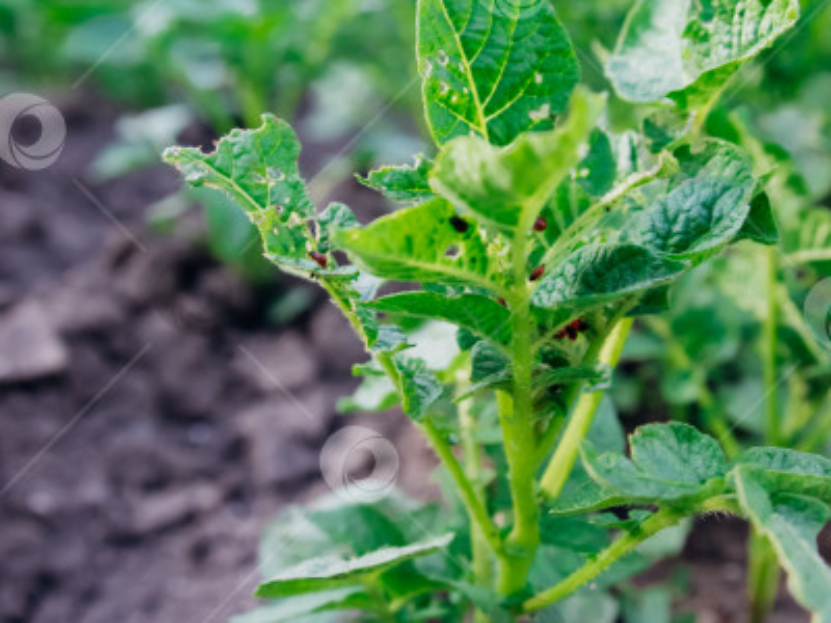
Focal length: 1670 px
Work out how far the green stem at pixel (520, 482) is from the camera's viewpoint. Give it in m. 0.467m
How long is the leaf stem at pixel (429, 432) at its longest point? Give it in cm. 9.2cm
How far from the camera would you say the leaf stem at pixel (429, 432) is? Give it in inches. 18.5in
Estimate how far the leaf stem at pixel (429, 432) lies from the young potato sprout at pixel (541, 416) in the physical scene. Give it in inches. 1.3in
